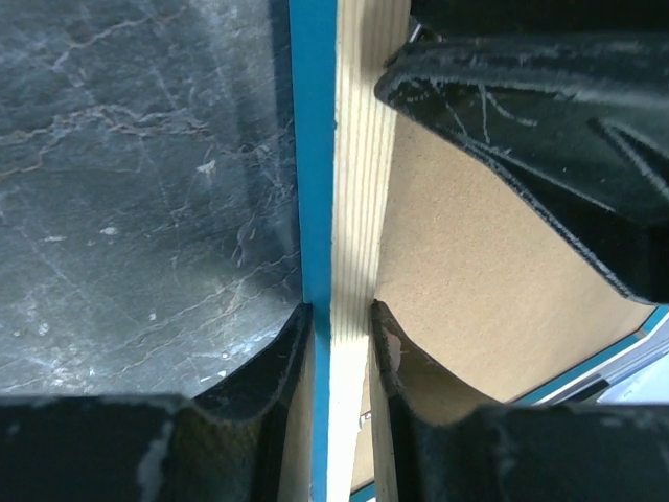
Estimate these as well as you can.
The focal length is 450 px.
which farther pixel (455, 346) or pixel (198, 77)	pixel (455, 346)
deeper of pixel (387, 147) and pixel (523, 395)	pixel (523, 395)
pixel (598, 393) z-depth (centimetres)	57.7
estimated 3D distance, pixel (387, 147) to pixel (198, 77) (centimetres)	4.5
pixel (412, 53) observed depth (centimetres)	7.3
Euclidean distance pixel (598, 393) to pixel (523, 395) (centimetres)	31.1
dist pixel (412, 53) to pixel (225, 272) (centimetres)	8.0
